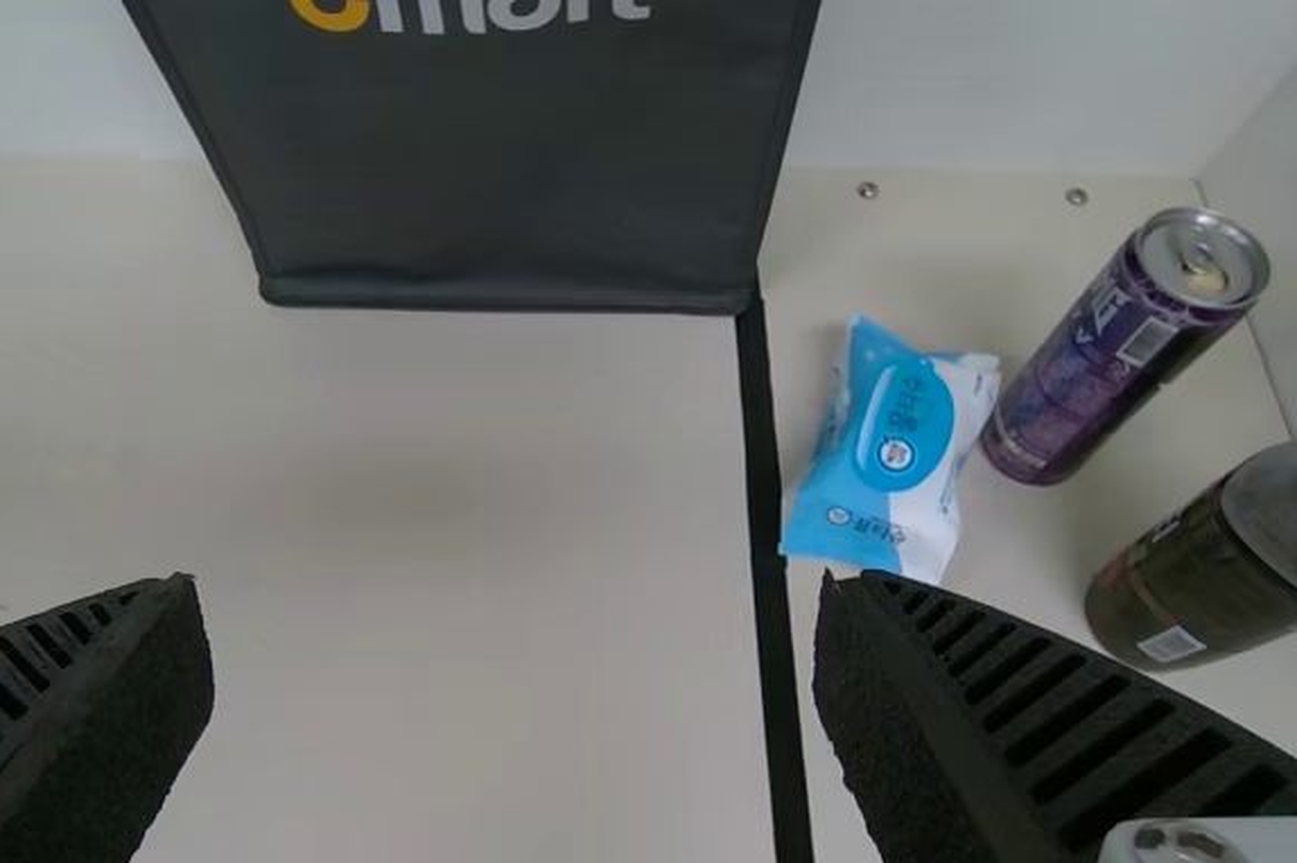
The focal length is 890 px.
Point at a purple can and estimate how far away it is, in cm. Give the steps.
Pixel: (1101, 358)
Endpoints: (1076, 303), (1159, 387)
Apparent size = sqrt((1159 - 1076)**2 + (387 - 303)**2) = 118 px
Real size ~ 5.4 cm
Depth = focal length * real size / apparent size = 890 * 5.4 / 118 = 40.7 cm
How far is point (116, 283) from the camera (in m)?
0.55
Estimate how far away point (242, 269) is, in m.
0.56
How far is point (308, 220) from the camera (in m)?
0.49
